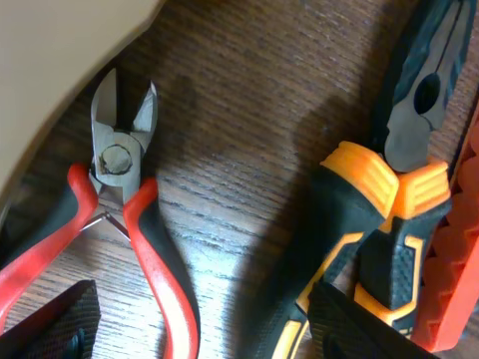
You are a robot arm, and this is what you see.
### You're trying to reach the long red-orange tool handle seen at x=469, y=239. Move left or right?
right

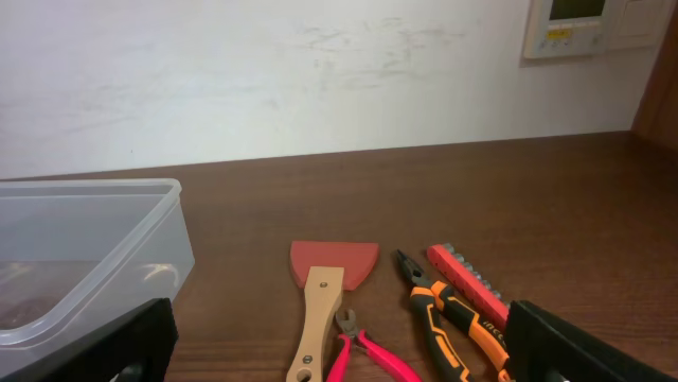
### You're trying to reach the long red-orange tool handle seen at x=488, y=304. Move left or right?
right

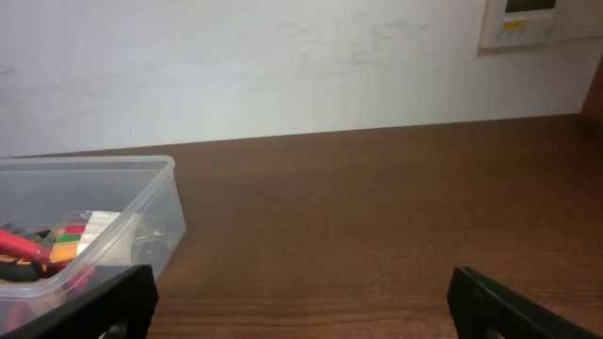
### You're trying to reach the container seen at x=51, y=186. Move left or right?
left

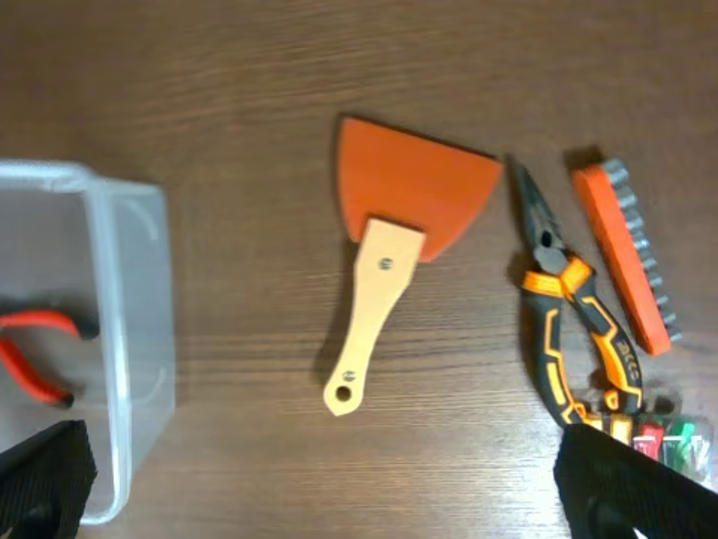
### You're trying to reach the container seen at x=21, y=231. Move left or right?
left

